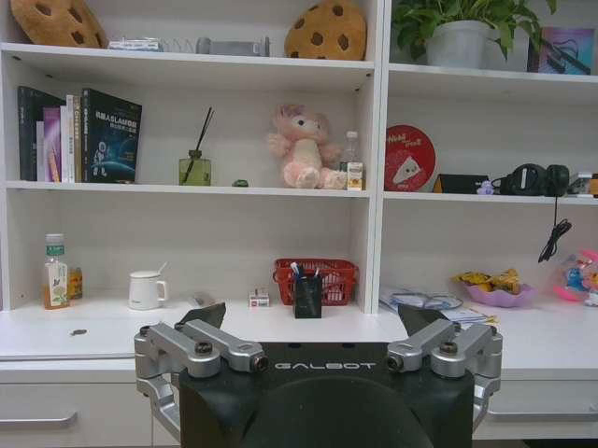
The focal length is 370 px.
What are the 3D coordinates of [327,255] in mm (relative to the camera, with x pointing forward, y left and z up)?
(1255, -112, -96)

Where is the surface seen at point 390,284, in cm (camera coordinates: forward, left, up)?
(128.2, -33.4, -20.0)

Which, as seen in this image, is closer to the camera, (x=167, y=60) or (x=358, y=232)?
(x=167, y=60)

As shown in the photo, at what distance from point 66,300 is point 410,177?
108.2 centimetres

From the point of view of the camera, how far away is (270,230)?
4.051 ft

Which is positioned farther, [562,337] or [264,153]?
[264,153]

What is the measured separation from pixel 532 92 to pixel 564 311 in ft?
2.24

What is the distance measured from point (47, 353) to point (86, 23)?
889 millimetres

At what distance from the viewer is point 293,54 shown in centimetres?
108.6

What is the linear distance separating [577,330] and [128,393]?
107.0cm

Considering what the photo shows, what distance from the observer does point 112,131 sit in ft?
3.52

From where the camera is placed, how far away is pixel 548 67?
3.571 ft

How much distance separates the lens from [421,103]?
1.23 metres

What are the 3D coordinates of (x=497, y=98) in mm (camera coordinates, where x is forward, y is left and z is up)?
(1198, -670, 427)

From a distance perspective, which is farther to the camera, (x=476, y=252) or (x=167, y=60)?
(x=476, y=252)

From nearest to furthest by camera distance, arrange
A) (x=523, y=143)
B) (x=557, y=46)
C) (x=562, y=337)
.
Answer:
1. (x=562, y=337)
2. (x=557, y=46)
3. (x=523, y=143)

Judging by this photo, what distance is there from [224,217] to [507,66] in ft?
3.52

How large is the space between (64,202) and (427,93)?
4.041 ft

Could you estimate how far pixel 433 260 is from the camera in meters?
1.28

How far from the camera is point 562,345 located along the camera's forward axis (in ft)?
2.73

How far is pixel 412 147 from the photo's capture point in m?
1.17

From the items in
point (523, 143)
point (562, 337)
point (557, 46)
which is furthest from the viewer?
point (523, 143)

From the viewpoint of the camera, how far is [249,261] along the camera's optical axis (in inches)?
48.80
